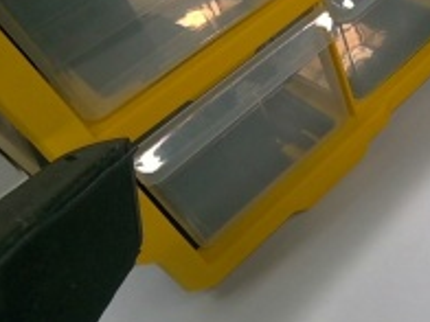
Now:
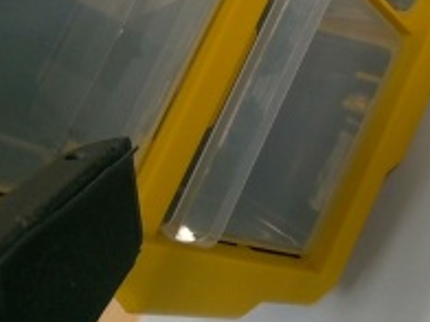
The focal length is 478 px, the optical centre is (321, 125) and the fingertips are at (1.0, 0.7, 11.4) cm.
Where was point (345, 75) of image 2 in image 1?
[294, 127]
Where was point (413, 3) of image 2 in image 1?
[365, 96]
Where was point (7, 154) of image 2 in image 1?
[30, 50]
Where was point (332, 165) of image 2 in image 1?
[250, 191]
